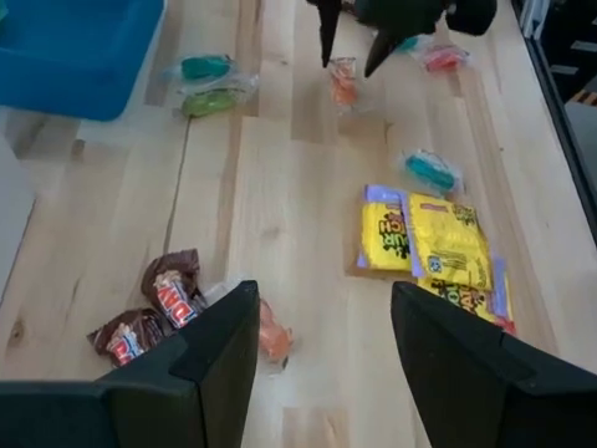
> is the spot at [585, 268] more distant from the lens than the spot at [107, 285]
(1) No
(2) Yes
(2) Yes
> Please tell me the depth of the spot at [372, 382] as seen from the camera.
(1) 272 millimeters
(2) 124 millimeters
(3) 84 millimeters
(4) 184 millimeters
(1) 272 millimeters
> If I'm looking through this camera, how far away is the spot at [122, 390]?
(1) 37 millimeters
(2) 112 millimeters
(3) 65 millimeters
(1) 37 millimeters
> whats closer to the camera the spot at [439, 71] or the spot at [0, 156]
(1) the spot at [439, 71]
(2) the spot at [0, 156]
(2) the spot at [0, 156]
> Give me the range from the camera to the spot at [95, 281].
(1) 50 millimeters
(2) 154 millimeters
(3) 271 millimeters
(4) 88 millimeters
(3) 271 millimeters
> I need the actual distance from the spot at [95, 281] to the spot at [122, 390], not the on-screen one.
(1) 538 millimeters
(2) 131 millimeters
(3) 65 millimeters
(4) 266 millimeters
(4) 266 millimeters
